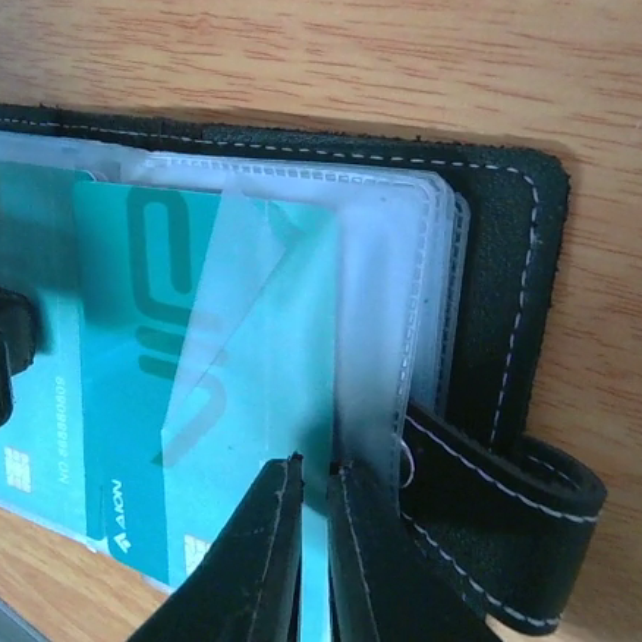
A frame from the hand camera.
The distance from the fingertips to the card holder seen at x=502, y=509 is 3 cm.
